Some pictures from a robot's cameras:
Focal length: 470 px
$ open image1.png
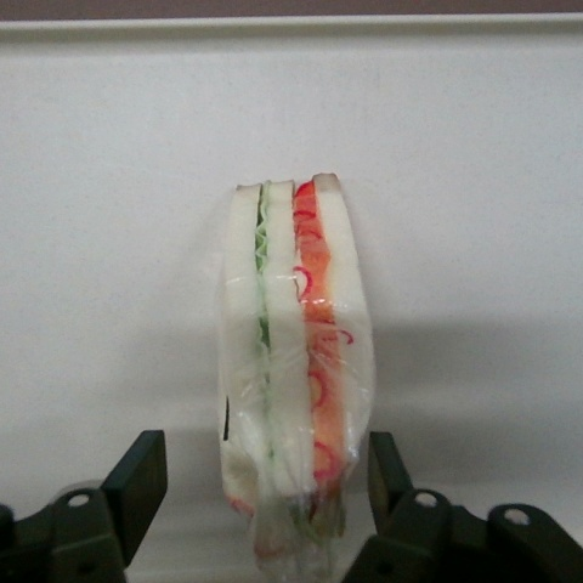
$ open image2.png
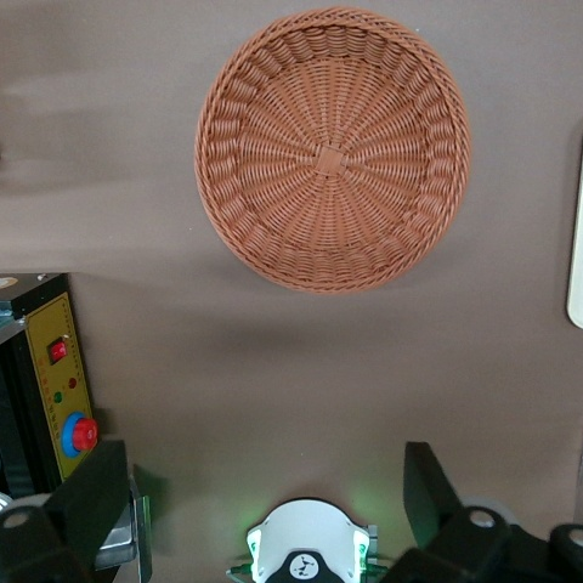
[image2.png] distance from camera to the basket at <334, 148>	0.535 m
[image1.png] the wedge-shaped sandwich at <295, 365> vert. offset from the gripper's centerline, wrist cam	0.036 m up
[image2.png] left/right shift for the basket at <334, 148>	0.049 m to the right
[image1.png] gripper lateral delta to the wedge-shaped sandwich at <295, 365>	0.009 m to the right
